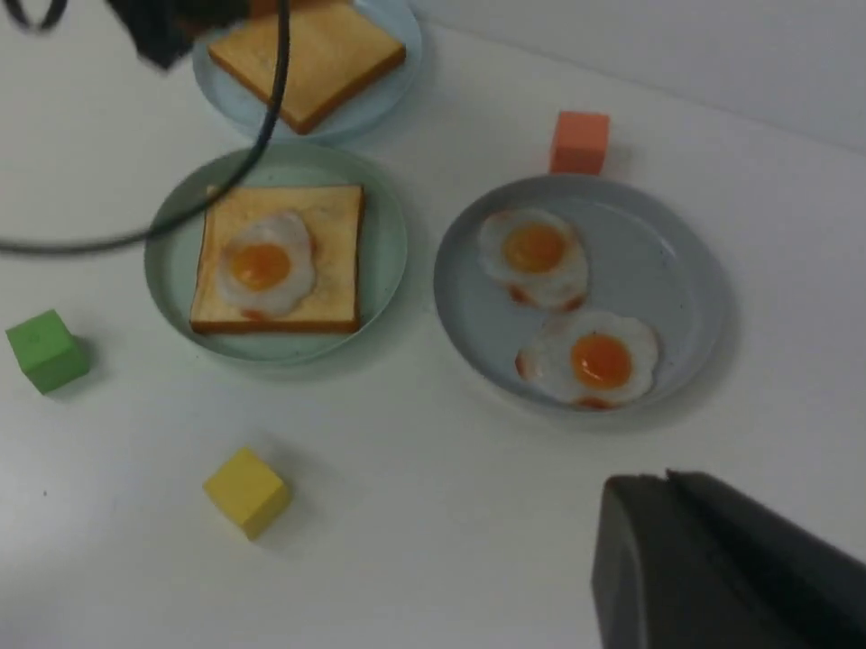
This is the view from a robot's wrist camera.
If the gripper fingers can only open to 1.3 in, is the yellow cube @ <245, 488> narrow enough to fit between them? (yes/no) No
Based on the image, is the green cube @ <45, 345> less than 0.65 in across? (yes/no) No
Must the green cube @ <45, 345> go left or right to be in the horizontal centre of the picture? Right
